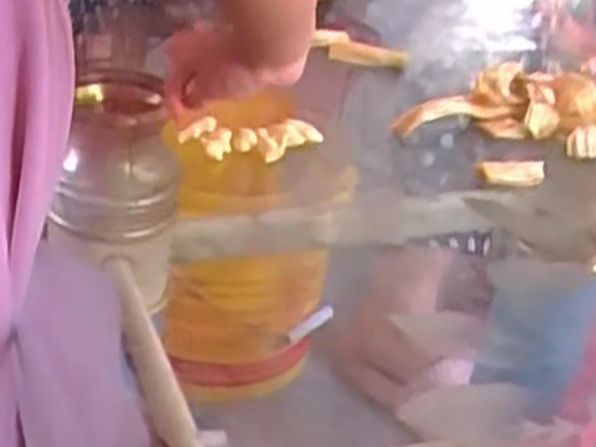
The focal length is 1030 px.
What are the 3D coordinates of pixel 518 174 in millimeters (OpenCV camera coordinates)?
(113, -25, 547)

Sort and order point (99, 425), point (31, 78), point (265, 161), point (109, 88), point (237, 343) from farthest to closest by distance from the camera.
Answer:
point (237, 343) > point (109, 88) > point (265, 161) > point (99, 425) > point (31, 78)

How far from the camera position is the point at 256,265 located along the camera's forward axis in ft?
3.273

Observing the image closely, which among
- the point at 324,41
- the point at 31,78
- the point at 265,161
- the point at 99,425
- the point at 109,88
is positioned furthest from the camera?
the point at 324,41

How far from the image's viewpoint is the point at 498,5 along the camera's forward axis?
3.411 feet

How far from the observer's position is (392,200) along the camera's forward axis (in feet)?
2.247

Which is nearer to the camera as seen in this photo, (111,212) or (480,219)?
(111,212)

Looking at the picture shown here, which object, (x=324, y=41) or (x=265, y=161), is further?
(x=324, y=41)

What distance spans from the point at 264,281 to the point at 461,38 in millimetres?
305

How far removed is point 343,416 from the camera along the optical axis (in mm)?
1075

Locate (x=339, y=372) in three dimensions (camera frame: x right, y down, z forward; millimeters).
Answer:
(43, 157, 1088)

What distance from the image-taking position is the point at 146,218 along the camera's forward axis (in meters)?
0.596

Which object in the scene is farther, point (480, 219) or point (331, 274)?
point (331, 274)

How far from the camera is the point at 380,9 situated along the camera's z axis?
1.143 metres

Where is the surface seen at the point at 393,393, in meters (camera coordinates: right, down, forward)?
(0.099, 0.178, 1.087)

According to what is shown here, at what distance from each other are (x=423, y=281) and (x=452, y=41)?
0.799 ft

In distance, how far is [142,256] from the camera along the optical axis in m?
0.609

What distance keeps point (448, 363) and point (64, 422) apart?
2.316ft

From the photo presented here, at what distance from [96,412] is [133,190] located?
0.539 ft

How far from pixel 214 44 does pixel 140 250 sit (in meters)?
0.155

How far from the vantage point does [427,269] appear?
1.084 meters

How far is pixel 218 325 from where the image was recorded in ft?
3.291

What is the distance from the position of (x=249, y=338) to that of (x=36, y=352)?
626 mm
